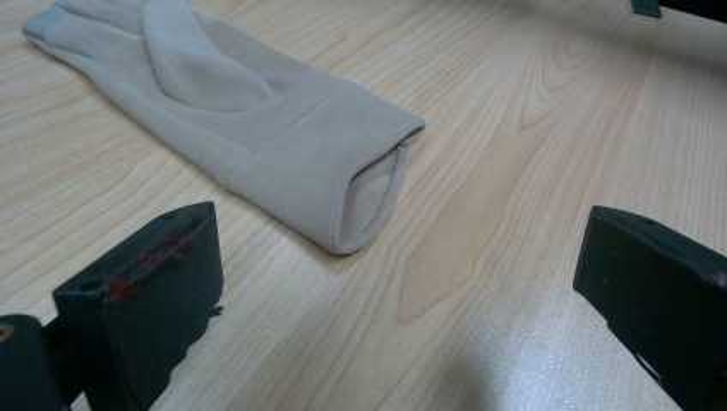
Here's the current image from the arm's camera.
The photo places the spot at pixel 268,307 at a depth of 12.5cm.
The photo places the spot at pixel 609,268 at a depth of 7.9cm.
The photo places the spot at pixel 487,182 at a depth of 17.0cm.
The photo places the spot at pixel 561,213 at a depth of 16.0cm.
